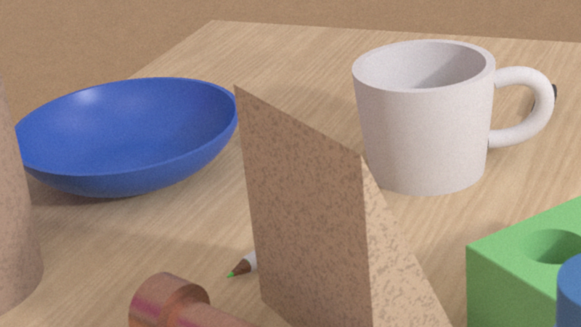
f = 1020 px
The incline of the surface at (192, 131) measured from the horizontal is 33°.
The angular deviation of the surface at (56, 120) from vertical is 34°.
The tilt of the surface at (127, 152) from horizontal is 0°.
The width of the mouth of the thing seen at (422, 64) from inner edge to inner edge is 6.4cm.
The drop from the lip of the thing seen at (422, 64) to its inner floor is 5.8cm.
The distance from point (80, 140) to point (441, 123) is 22.5cm.
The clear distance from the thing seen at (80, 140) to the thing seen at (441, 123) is 6.7cm.
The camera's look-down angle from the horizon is 27°.
